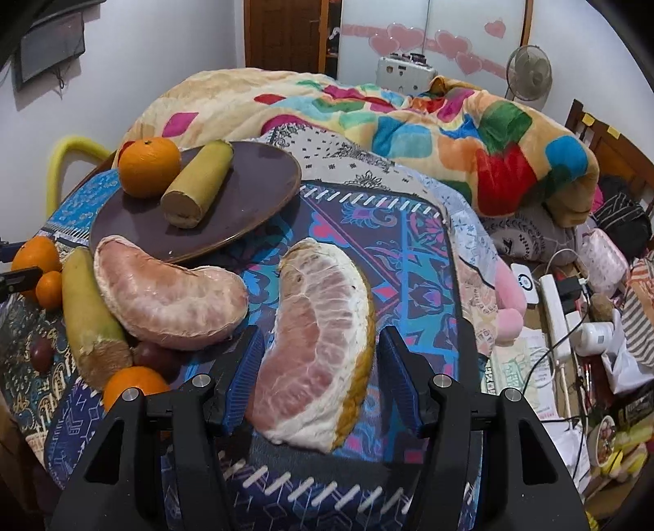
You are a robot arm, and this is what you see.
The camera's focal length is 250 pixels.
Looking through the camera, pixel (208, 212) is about 182 millimeters away.
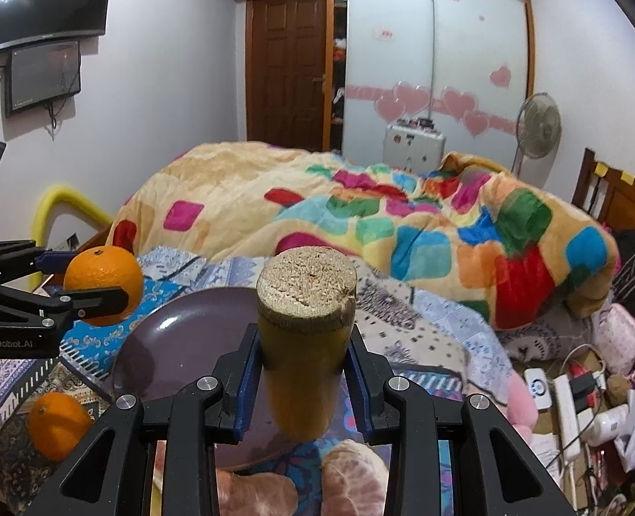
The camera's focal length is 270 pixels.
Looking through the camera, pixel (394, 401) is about 69 millimeters away.
